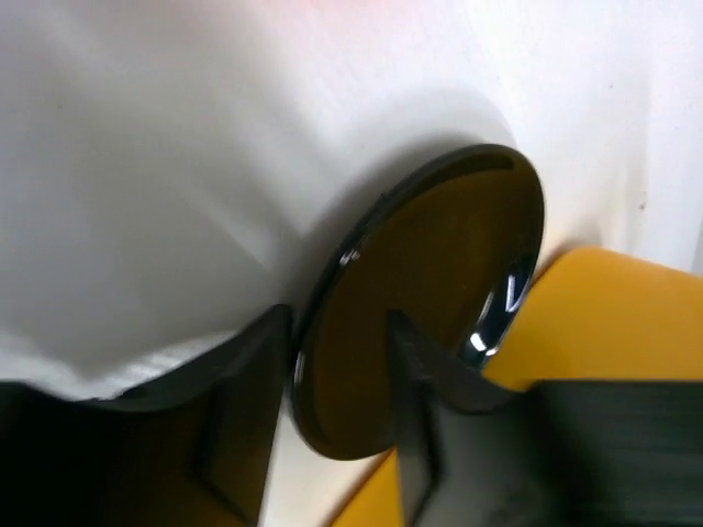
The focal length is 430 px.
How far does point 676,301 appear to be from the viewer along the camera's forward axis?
0.221 m

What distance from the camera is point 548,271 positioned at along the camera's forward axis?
271mm

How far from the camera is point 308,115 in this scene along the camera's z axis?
12.1 centimetres

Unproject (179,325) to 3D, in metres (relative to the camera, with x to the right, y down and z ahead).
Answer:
(-0.050, 0.017, 0.124)

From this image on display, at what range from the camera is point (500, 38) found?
15.7 cm

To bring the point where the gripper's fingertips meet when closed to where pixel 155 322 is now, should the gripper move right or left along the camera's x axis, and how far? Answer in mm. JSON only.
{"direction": "left", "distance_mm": 48}

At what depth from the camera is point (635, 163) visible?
303mm

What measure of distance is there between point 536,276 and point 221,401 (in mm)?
246

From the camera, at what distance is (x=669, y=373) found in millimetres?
200

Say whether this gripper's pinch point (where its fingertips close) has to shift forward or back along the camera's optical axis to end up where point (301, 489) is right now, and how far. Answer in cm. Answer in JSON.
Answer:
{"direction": "forward", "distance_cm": 6.0}

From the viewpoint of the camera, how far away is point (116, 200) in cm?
9.9

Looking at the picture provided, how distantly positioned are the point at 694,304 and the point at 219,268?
0.765 ft

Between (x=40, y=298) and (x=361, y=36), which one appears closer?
(x=40, y=298)

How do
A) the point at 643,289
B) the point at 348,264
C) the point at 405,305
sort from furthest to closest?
the point at 643,289
the point at 405,305
the point at 348,264

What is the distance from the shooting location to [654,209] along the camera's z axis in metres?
0.385

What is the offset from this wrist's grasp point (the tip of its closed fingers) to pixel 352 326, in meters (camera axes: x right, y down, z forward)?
(0.006, 0.005, 0.008)

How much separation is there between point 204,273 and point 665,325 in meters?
0.221

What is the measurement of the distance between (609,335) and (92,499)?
241 millimetres

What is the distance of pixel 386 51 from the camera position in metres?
0.128

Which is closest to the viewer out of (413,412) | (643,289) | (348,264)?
(413,412)

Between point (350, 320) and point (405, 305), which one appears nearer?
point (350, 320)

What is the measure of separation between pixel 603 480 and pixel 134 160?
0.338 ft

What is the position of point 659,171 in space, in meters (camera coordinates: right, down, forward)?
(0.250, -0.078, 0.347)

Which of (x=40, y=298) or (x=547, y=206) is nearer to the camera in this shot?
(x=40, y=298)

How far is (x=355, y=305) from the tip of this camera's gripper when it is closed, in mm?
9

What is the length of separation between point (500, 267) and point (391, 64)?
0.123 metres

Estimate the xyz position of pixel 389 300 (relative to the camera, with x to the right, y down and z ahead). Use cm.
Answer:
(1.5, 1.3, 16.8)
